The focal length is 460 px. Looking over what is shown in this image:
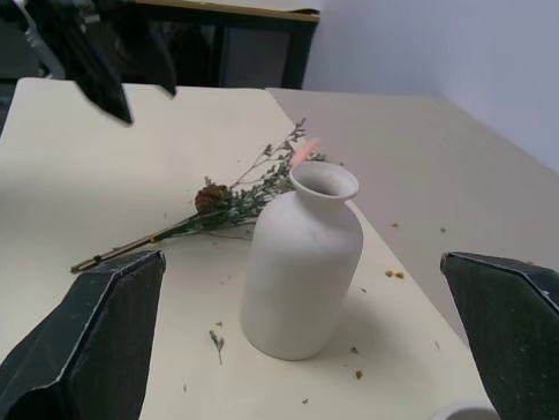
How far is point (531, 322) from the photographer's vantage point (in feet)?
0.24

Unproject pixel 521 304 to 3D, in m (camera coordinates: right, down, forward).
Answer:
(0.041, 0.016, 0.076)

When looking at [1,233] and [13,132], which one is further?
[13,132]

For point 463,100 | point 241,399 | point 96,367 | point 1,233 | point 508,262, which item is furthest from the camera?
point 463,100

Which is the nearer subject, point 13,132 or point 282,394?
point 282,394

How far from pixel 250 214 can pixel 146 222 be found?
101mm

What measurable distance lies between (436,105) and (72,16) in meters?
0.78

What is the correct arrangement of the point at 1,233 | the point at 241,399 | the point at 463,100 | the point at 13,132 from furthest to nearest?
the point at 463,100
the point at 13,132
the point at 1,233
the point at 241,399

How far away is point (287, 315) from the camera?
0.31m

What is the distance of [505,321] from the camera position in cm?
8.1

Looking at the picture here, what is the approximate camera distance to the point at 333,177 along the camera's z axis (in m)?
0.31

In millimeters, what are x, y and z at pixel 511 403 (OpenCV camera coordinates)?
(40, 34, 79)

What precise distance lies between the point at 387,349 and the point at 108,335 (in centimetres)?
33.1

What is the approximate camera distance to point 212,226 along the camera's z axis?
0.45 metres

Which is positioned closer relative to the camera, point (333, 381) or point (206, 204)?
point (333, 381)

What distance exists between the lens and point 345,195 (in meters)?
0.28

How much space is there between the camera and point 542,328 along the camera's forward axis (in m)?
0.07

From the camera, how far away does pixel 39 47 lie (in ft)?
0.95

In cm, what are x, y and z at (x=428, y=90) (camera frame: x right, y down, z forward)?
(30.3, -24.3, 93.6)

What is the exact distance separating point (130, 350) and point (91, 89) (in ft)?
0.88

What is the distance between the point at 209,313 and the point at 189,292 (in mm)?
27

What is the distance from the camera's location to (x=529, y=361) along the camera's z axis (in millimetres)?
74

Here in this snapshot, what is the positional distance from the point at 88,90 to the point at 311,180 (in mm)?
162
